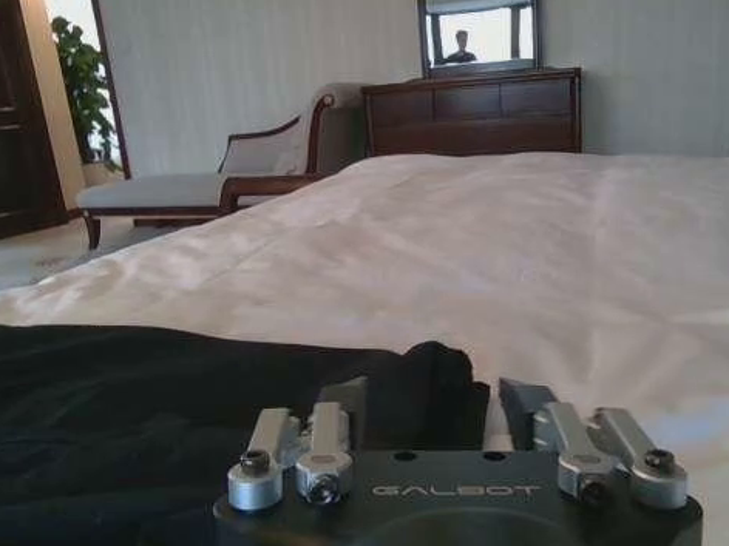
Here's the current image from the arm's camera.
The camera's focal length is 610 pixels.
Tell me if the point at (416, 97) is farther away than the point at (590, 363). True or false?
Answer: true
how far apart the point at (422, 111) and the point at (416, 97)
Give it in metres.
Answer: 0.08 metres
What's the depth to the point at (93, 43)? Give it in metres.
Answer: 4.93 metres
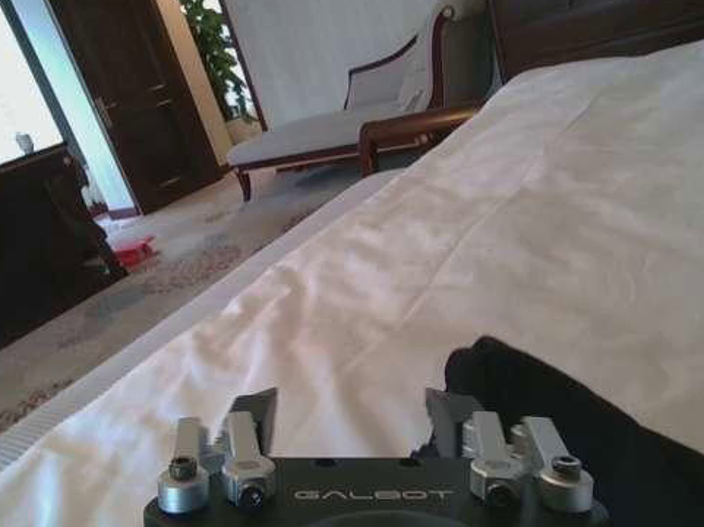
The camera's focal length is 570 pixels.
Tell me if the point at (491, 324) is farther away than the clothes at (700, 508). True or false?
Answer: true
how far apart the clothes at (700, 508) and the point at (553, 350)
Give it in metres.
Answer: 0.17 metres
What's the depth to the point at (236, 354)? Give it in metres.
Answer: 0.55 metres
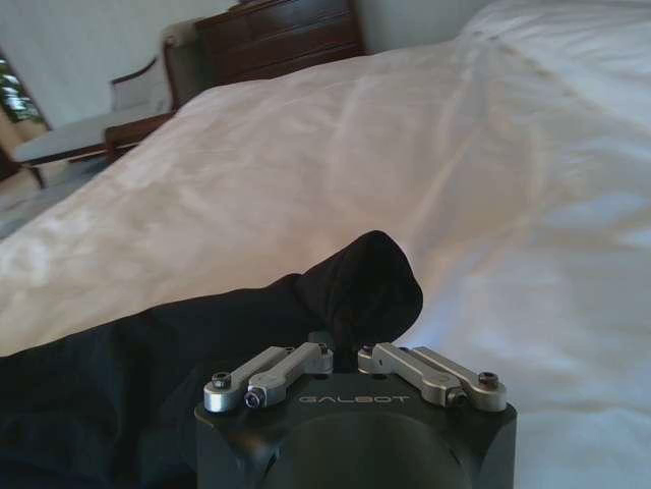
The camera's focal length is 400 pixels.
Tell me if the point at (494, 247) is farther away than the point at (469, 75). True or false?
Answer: false
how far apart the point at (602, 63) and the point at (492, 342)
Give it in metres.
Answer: 0.52 metres
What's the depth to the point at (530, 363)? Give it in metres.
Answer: 0.27 metres
